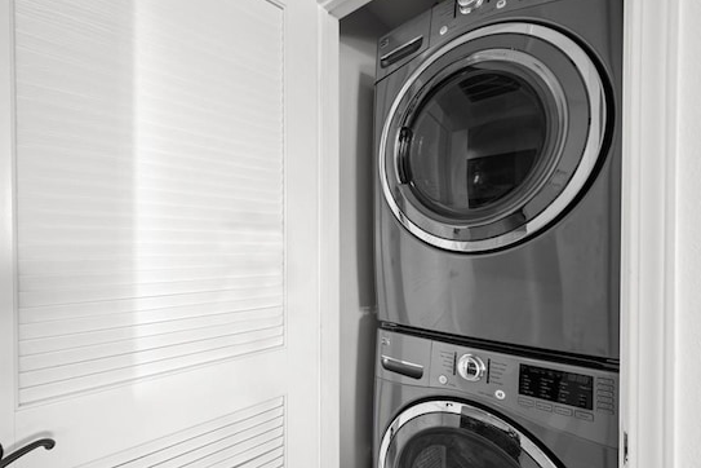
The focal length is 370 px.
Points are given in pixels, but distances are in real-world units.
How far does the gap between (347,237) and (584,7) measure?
36.6 inches

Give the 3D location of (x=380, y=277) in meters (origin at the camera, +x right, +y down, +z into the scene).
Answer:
(0.10, 0.15, 1.23)

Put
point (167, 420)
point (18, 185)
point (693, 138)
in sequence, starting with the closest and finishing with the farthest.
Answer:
point (693, 138) → point (18, 185) → point (167, 420)

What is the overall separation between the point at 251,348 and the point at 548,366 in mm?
773

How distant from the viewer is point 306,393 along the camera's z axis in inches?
46.4

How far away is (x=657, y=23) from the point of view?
59cm

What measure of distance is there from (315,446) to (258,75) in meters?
1.18

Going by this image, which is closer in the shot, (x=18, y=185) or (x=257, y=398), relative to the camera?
(x=18, y=185)

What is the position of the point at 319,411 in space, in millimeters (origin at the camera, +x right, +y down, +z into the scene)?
(-105, 601, 1213)

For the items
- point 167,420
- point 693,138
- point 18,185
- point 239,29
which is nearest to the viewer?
point 693,138

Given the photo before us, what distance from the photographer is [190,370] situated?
0.89 metres

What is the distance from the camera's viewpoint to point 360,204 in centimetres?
146

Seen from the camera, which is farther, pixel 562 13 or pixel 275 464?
pixel 275 464

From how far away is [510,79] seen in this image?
3.16 ft

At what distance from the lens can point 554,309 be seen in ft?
2.81

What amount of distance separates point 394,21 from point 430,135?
750 millimetres

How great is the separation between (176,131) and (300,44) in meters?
0.51

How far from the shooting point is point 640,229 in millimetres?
593

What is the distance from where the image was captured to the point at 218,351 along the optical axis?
96cm

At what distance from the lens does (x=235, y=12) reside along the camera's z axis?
1.01m

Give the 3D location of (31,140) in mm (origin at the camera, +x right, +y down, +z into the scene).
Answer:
(-603, -175, 696)

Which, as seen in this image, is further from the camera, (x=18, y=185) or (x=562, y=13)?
(x=562, y=13)

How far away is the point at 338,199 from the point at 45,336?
34.1 inches
